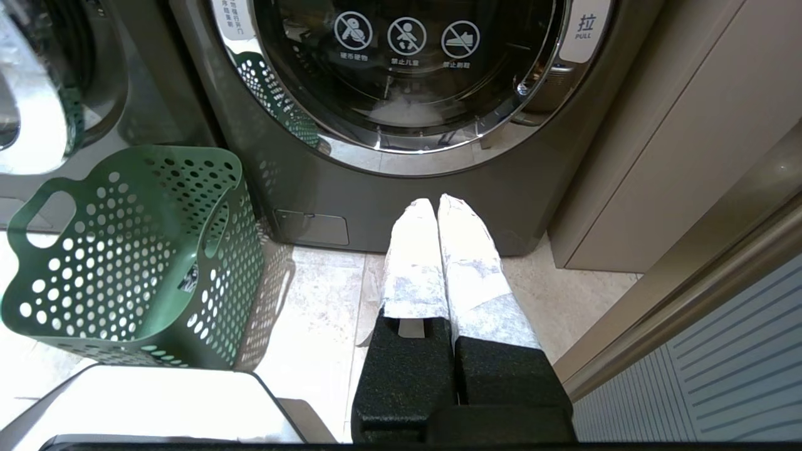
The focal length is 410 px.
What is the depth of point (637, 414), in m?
0.385
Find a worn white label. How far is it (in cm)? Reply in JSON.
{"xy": [589, 29], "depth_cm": 53.3}
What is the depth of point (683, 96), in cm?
58.6
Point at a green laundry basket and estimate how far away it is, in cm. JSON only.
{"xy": [132, 295], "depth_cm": 83.1}
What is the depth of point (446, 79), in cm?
61.5
